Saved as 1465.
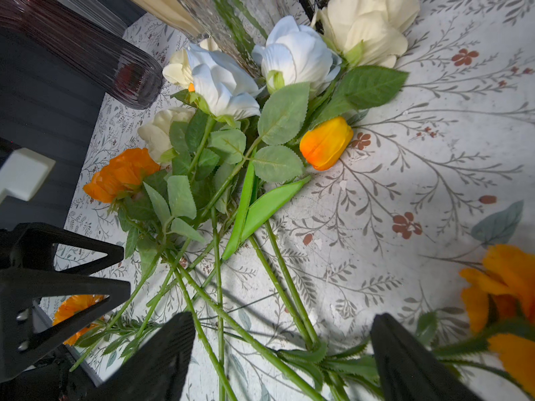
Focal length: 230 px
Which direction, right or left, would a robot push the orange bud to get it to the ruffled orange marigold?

Left

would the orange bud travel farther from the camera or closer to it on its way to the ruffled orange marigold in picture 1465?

Farther

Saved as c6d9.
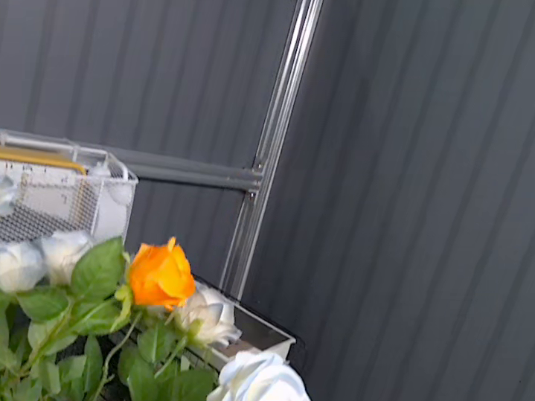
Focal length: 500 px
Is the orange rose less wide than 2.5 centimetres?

No

